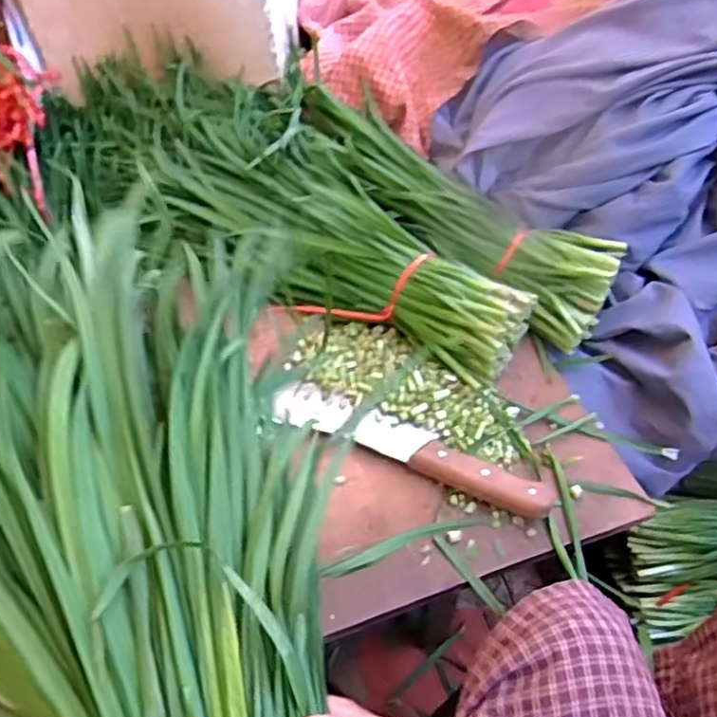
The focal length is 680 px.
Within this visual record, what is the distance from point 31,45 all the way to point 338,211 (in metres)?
0.419

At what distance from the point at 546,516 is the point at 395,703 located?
0.367m

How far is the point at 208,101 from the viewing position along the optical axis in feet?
2.750

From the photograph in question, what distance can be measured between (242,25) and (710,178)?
527 mm

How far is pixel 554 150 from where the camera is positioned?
745 millimetres

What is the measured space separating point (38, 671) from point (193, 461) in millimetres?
108

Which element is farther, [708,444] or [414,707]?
[414,707]

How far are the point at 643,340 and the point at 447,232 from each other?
22.2 centimetres

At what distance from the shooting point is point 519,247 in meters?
0.678

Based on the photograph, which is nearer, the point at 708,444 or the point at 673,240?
the point at 708,444

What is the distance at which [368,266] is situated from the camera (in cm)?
65.1

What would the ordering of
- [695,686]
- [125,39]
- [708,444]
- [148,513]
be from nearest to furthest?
1. [148,513]
2. [695,686]
3. [708,444]
4. [125,39]

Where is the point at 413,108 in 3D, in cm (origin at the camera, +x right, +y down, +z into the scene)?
(6.6, -27.3, 81.4)

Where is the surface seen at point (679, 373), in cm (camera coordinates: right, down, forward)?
(30.2, 1.6, 61.9)

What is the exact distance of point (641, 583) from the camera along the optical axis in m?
0.722

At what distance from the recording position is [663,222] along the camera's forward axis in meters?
0.706

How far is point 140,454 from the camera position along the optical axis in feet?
1.055

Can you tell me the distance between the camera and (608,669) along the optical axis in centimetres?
39.2

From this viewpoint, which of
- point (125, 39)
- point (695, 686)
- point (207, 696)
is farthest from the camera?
point (125, 39)

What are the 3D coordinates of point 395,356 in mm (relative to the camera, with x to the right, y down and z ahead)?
(38, 2, 641)

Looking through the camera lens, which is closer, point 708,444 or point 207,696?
point 207,696

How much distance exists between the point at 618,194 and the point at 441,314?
9.32 inches

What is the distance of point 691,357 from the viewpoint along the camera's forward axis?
61.8 cm
